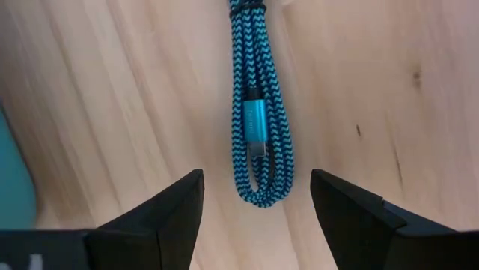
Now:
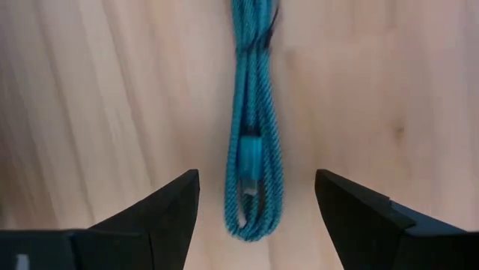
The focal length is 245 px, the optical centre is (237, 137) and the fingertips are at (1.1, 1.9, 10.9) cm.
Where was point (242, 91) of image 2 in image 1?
[240, 55]
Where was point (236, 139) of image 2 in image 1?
[239, 105]
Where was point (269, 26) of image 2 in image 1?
out of view
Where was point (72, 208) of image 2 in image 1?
[100, 195]
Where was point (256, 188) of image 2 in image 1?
[264, 150]
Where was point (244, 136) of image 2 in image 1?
[246, 99]
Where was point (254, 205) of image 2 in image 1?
[265, 169]
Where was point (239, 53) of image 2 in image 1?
[233, 16]
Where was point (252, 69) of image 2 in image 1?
[247, 30]
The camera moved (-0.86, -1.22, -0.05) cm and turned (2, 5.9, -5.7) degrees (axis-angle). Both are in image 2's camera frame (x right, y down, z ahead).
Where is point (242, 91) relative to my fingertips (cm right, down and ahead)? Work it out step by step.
Same point in image 1: (240, 55)
Lens distortion: small
Corrected for the turn = (240, 55) rotated by (-2, -5.9, 5.7) degrees = (223, 64)
Parallax in y = 64 − 91 = -27 px
Pixels from centre = 64 − 137 = -73 px
Depth = (focal length × move down − pixels from centre × move ahead) / parallax = (245 × (-1.22) − (-73) × (-0.05)) / (-27) = (-298.9 − 3.65) / (-27) = -302.55 / (-27) = 11.2 cm
Right of the camera = (x − centre x) × depth / focal length = (242 − 237) × 11.2 / 245 = 0.2 cm
Down from the camera = (y − centre y) × depth / focal length = (91 − 137) × 11.2 / 245 = -2.1 cm
Offset = (right, down, depth) − fingertips = (0.2, -2.1, 11.2) − (1.1, 1.9, 10.9) = (-0.9, -4.0, 0.3) cm
Between the fingers? no
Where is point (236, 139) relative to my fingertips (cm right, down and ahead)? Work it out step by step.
Same point in image 1: (239, 105)
Lens distortion: small
Corrected for the turn = (239, 105) rotated by (-2, -5.9, 5.7) degrees = (217, 113)
Parallax in y = 113 − 139 = -26 px
Pixels from centre = 113 − 137 = -24 px
Depth = (focal length × move down − pixels from centre × move ahead) / parallax = (245 × (-1.22) − (-24) × (-0.05)) / (-26) = (-298.9 − 1.2) / (-26) = -300.1 / (-26) = 11.5 cm
Right of the camera = (x − centre x) × depth / focal length = (236 − 237) × 11.5 / 245 = 0.0 cm
Down from the camera = (y − centre y) × depth / focal length = (139 − 137) × 11.5 / 245 = 0.1 cm
Offset = (right, down, depth) − fingertips = (0.0, 0.1, 11.5) − (1.1, 1.9, 10.9) = (-1.1, -1.8, 0.6) cm
Between the fingers? maybe
